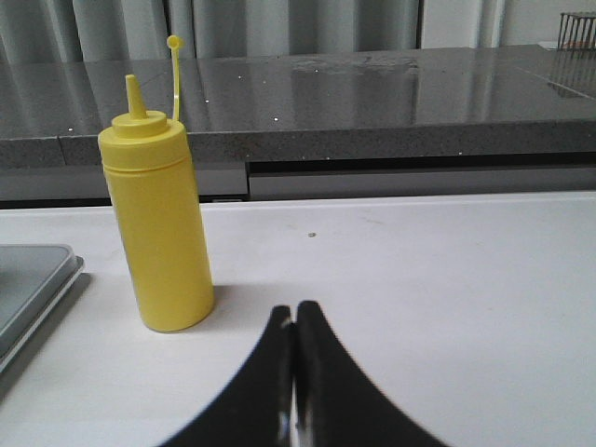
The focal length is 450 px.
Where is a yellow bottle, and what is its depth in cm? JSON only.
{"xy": [145, 153], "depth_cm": 30.1}
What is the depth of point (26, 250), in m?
0.429
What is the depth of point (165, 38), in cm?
103.9
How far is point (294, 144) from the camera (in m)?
0.539
